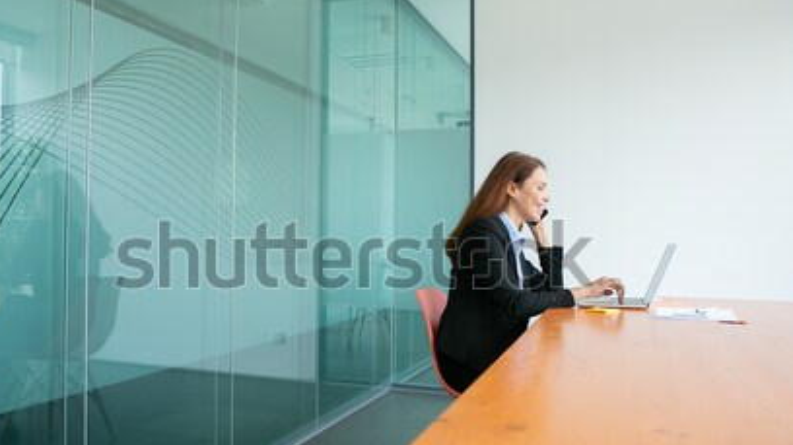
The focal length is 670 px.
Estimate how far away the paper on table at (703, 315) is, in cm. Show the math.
Opposite edges: (651, 313), (744, 321)
Real size ≈ 36.9 cm
Size in the image = √((744 - 651)² + (321 - 313)²) = 93 px
Depth = focal length × real size / size in the image = 670 × 36.9 / 93 = 265.8 cm
